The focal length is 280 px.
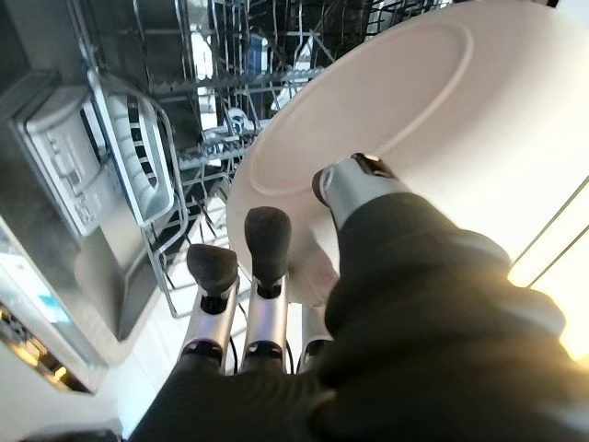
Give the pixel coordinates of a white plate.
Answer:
(414, 110)

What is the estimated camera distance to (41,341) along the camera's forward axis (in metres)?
0.29

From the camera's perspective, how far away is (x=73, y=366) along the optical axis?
1.091 ft
